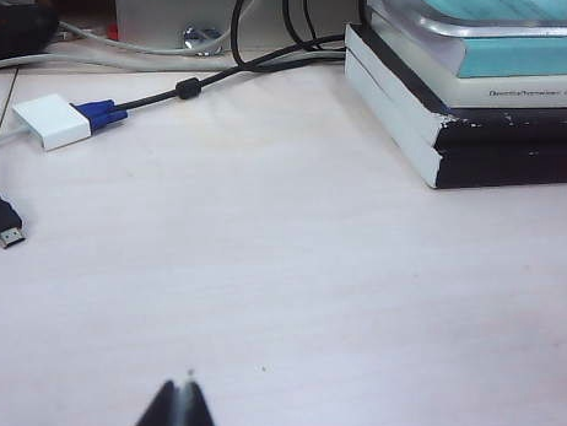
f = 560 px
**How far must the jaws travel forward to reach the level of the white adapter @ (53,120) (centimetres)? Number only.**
32.2

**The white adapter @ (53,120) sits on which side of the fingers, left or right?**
left

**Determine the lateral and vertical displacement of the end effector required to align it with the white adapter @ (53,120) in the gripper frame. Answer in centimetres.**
left by 13.0, down by 8.6

